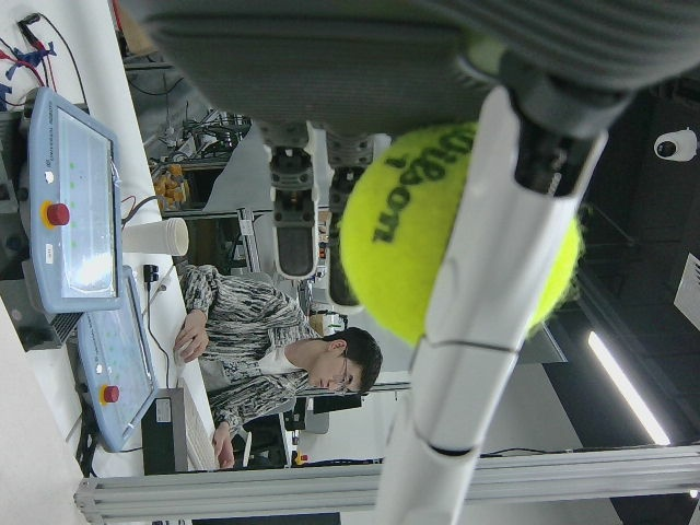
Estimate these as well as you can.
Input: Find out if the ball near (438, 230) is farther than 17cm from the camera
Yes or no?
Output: no
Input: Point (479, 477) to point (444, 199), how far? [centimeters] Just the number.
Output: 65.9
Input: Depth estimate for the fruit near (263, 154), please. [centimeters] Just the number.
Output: can't see any fruit
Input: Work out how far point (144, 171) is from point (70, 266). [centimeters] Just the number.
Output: 54.0
